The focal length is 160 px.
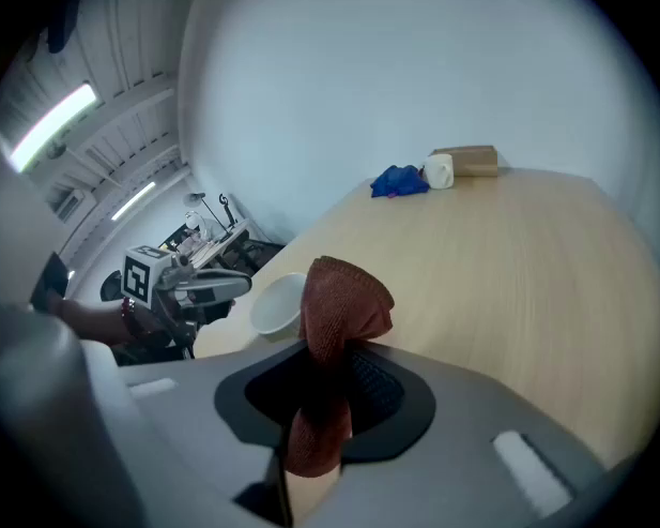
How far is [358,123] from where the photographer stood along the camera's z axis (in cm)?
56.2

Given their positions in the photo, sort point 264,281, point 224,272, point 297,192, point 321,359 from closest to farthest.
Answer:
point 321,359
point 224,272
point 264,281
point 297,192

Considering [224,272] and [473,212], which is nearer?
[224,272]

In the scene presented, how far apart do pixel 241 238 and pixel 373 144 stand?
105.52 inches

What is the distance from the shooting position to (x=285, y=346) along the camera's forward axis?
0.087m

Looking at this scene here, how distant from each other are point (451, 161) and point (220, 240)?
64.25 inches

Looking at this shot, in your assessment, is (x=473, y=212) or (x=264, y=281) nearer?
(x=473, y=212)

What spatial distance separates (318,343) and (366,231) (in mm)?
344

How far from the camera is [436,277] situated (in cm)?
21.7

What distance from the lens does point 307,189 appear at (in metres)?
1.081

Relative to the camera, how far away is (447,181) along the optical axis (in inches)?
14.35

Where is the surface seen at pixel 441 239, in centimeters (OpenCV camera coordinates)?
(20.9, -4.5, 26.7)

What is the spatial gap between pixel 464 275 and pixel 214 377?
0.935 ft

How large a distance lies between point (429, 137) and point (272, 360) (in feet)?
2.371

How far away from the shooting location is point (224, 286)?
19.7 cm

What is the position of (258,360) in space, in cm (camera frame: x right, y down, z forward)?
(-3.6, 4.9, 7.1)

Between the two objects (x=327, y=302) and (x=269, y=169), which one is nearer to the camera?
(x=327, y=302)

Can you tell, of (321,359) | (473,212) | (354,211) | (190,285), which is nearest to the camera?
(321,359)

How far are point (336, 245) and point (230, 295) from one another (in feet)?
0.890

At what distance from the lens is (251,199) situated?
5.697 ft

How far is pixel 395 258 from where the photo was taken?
0.286 m

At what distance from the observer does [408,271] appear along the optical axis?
252mm

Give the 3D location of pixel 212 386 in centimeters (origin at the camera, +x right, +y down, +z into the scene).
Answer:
(-4.6, 4.9, 4.7)
